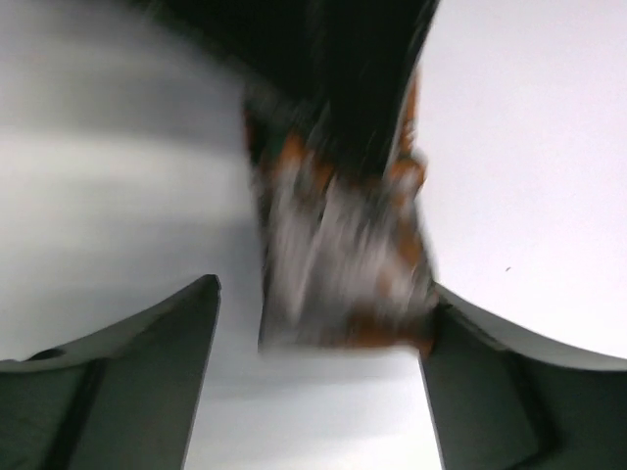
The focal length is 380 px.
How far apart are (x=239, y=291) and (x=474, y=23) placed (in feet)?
0.459

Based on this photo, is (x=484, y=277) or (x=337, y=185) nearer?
(x=337, y=185)

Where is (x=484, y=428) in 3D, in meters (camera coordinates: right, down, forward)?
(0.037, 0.042, 0.085)

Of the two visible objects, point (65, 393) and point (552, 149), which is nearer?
point (65, 393)

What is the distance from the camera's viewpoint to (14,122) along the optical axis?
13.6cm

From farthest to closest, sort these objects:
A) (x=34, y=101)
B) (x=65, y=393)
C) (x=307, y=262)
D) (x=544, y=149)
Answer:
(x=544, y=149), (x=34, y=101), (x=307, y=262), (x=65, y=393)

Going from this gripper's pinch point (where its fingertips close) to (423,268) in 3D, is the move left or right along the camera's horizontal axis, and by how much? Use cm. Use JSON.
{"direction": "right", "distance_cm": 3.3}

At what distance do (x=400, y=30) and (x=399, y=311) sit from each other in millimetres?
73

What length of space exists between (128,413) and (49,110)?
0.115m

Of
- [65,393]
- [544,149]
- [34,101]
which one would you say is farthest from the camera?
[544,149]

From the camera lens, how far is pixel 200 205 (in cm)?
14.9

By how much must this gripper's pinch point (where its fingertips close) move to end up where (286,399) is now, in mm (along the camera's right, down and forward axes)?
(-12, 55, 21)

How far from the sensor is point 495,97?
153 mm

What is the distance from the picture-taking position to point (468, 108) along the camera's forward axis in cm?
15.2

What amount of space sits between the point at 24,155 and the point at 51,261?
41 millimetres

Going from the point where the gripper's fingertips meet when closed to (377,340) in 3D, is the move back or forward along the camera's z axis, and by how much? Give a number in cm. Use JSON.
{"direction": "back", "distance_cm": 3.9}

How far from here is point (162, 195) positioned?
0.147 metres

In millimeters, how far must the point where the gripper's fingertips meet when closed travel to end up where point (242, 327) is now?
37

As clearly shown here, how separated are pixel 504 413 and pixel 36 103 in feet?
0.563

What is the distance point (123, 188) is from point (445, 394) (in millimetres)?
132

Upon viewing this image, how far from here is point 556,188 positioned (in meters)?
0.164

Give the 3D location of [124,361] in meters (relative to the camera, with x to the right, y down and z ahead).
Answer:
(-0.040, 0.026, 0.078)

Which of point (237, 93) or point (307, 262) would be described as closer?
point (307, 262)

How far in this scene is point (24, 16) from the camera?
130 millimetres

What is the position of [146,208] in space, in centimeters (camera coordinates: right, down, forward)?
(-6.6, -1.2, 14.7)

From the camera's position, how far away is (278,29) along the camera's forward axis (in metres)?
0.092

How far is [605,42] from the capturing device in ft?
0.500
